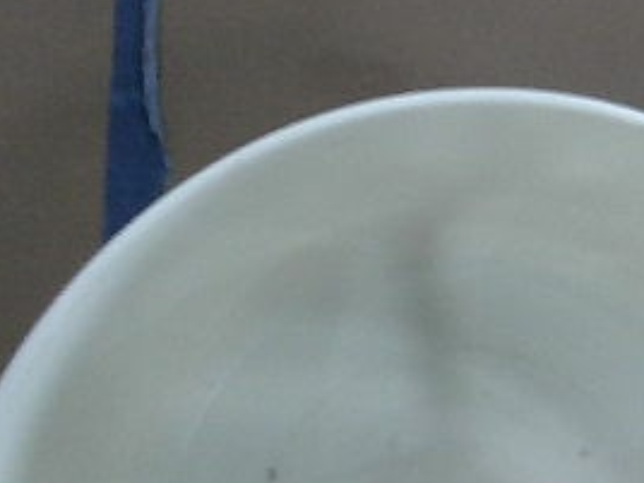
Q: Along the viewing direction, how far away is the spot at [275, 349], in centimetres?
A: About 16.5cm.
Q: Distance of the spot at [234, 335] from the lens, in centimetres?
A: About 16.3cm.
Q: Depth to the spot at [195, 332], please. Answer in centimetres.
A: About 16.1cm.
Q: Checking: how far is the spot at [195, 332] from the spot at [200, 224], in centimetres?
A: About 1.6cm.
